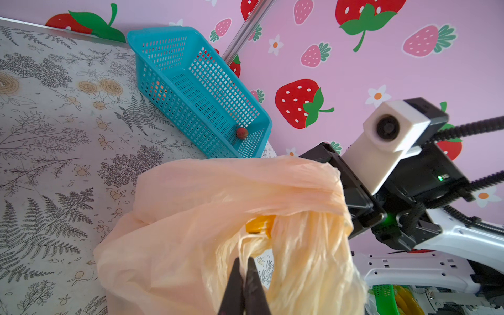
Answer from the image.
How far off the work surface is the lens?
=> 34.9 centimeters
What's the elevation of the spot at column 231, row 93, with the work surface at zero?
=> 6.3 centimeters
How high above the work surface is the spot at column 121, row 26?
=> 2.0 centimeters
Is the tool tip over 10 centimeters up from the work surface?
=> yes
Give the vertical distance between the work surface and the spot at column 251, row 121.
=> 5.2 centimeters
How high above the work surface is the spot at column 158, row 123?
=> 0.0 centimeters
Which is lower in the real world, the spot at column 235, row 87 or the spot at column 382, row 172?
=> the spot at column 235, row 87
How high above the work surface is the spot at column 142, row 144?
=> 0.0 centimeters
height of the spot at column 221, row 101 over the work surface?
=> 2.2 centimeters
